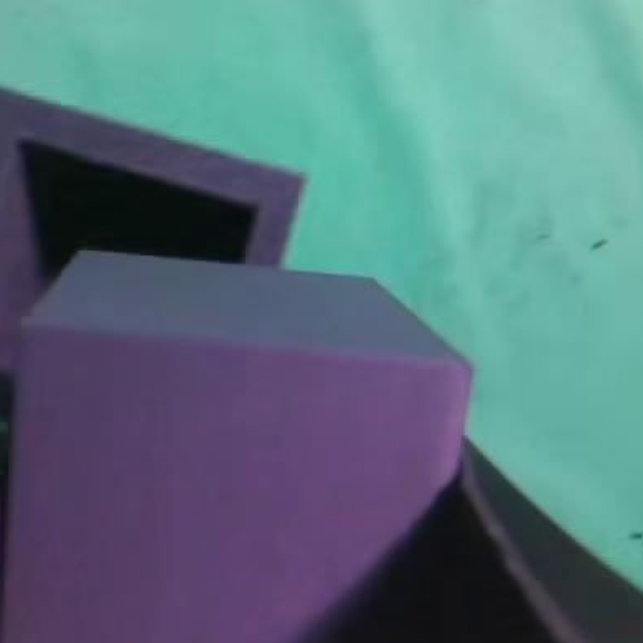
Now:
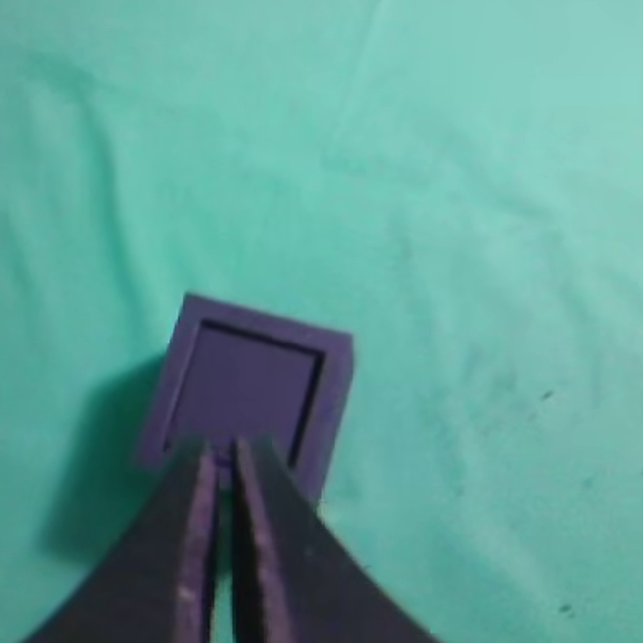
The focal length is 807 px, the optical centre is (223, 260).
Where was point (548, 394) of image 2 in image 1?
[599, 243]
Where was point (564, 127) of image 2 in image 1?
out of view
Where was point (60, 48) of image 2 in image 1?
out of view
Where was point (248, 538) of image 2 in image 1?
on the gripper
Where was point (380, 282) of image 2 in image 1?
[328, 94]
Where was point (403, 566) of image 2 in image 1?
hidden
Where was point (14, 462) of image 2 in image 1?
out of view
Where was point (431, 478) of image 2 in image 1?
hidden
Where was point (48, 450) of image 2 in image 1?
out of view
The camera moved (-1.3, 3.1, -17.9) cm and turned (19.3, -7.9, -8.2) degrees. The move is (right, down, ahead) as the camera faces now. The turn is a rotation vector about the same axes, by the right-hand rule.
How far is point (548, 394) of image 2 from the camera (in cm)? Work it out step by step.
Same point in image 1: (599, 243)
Lens distortion: small
With the camera's turn undone = (599, 243) rotated by (-19.3, 7.9, 8.2) degrees = (754, 607)
Shift in y = 607 - 394 = 213 px
Pixels from centre = 607 - 260 = 347 px
Depth = (focal length * move down - pixels from centre * move ahead) / shift = (807 * 3.1 - 347 * (-17.9)) / 213 = (2501.7 - (-6211.3)) / 213 = 8713 / 213 = 40.9 cm
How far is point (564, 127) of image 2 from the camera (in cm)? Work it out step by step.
Same point in image 1: out of view, so can't triangulate
Depth ~ 44.5 cm
